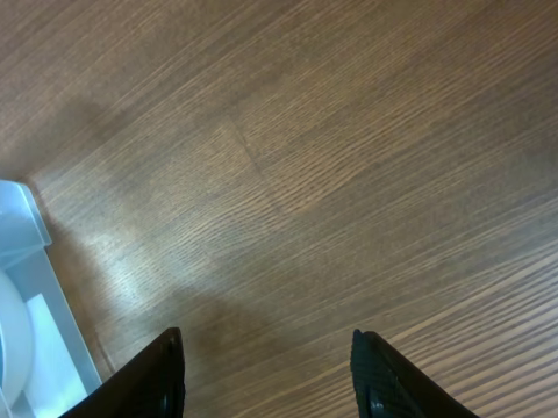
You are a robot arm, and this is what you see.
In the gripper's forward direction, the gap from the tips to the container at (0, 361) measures 14.7 centimeters.
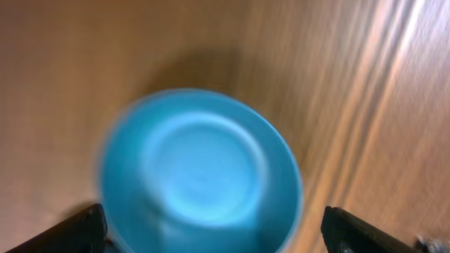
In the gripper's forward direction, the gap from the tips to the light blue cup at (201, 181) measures 14.1 centimeters.
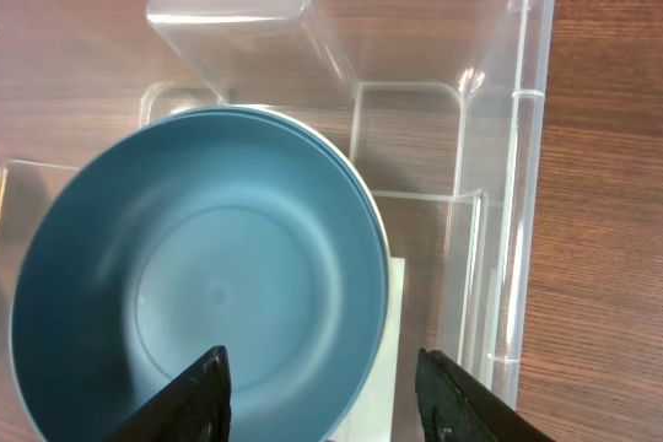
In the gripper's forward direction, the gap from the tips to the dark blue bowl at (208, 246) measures 16.3 centimeters.
